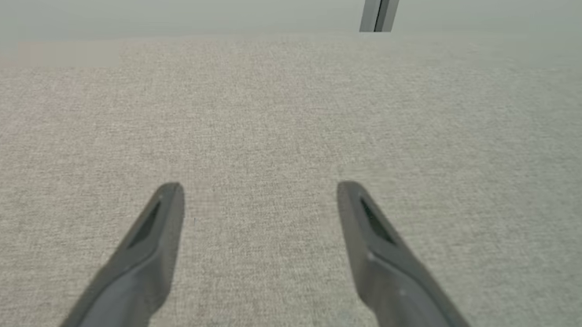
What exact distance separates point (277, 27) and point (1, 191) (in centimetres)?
55.5

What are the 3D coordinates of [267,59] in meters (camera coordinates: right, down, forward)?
(-0.020, -0.089, 0.328)

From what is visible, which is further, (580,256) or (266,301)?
(580,256)

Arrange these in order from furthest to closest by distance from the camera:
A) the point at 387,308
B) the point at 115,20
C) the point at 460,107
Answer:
the point at 115,20, the point at 460,107, the point at 387,308

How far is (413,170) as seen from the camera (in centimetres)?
22.0

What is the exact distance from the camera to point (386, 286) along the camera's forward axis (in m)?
0.08

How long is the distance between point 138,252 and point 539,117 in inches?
11.29

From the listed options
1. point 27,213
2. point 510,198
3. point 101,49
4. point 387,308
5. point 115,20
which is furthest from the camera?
point 115,20

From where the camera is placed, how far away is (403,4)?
2.296 ft

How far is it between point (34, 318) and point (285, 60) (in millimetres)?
254

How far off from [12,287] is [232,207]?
3.94 inches

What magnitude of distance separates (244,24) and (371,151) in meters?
0.50

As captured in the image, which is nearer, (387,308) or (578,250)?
(387,308)

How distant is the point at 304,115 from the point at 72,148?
0.14 meters

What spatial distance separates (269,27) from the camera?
26.27 inches

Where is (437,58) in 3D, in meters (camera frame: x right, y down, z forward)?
(0.129, -0.093, 0.346)

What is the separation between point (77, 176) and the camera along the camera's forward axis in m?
0.20

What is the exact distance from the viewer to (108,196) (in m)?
0.19

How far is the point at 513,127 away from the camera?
259mm

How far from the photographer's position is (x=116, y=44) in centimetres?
34.8

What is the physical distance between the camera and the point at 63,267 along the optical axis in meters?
0.16

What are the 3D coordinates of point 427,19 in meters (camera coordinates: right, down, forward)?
(0.251, -0.267, 0.722)
